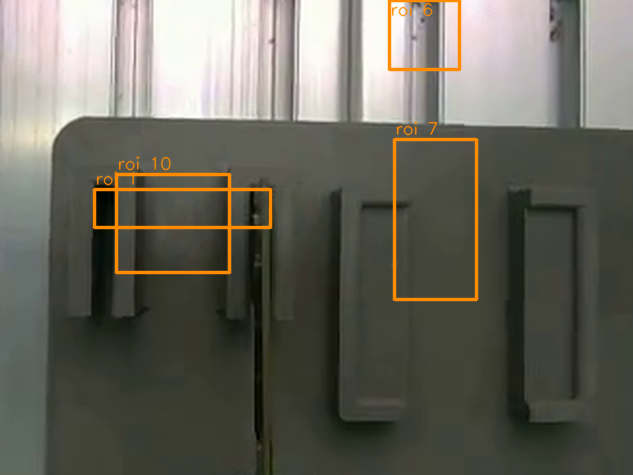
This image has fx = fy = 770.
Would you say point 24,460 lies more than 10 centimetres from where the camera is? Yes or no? yes
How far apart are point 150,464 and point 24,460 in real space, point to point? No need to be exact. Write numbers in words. three centimetres
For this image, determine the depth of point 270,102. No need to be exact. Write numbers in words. twenty-one centimetres
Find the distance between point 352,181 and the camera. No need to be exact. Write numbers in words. twenty centimetres
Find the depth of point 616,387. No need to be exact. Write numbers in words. twenty-one centimetres
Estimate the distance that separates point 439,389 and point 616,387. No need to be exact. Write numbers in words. five centimetres
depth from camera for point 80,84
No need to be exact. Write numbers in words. twenty centimetres
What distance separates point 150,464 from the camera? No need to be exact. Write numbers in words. nineteen centimetres
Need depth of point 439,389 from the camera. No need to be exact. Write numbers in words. twenty-one centimetres
